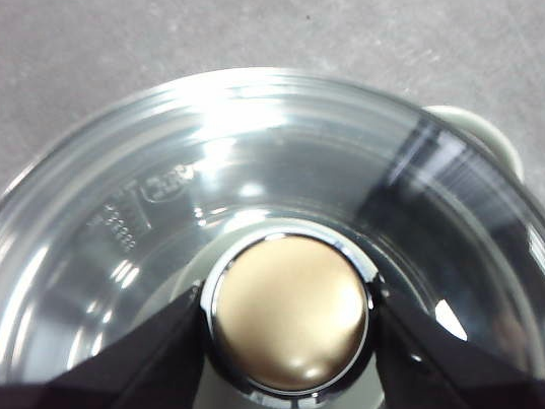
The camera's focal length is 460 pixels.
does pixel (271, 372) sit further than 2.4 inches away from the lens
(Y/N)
Y
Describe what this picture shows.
A close-up from above shows dark gripper fingers around the round, tan-topped knob of a clear lid, with a grey surface behind it.
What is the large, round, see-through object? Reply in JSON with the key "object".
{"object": "lid"}
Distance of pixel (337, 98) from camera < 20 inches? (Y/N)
Y
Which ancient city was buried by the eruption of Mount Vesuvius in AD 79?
Pompeii was buried by the eruption of Mount Vesuvius in AD 79.
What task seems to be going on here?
The gripper seems to be lifting or placing a pot lid by its knob.
